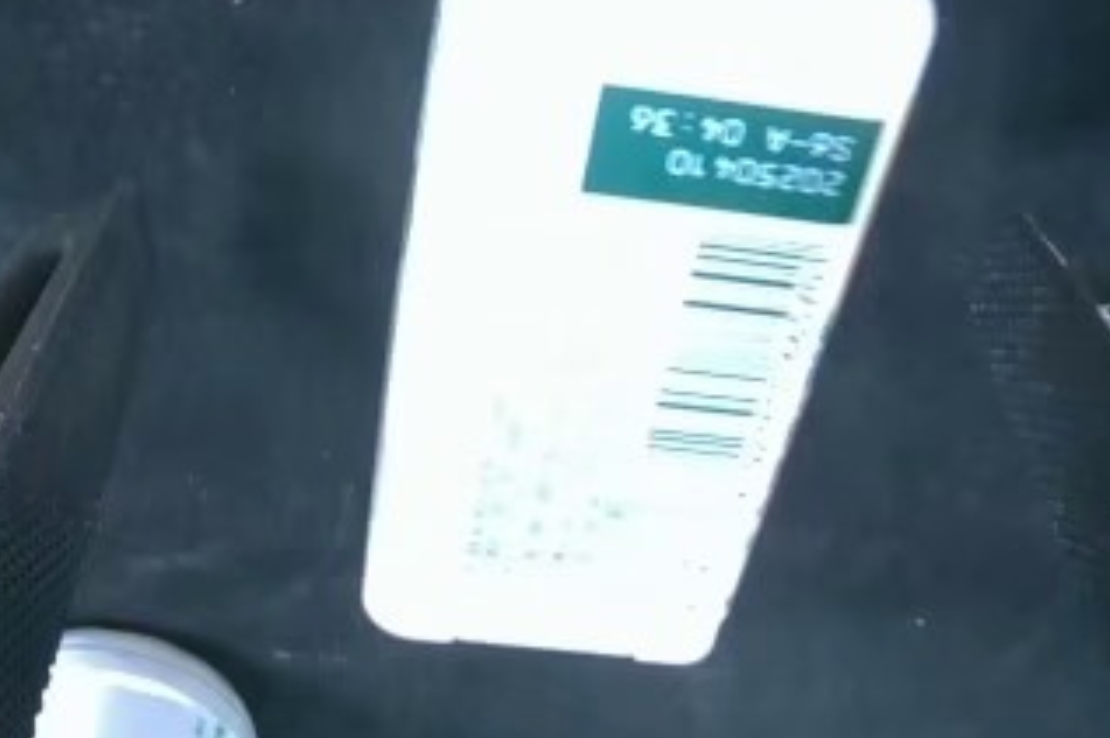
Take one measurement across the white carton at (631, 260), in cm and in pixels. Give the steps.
Real size ≈ 3.9 cm
Edges: (412, 228), (842, 291)
Apparent size = sqrt((842 - 412)^2 + (291 - 228)^2) = 435 px
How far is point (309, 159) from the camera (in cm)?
14.0
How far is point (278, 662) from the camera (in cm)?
18.9
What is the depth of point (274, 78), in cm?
13.5
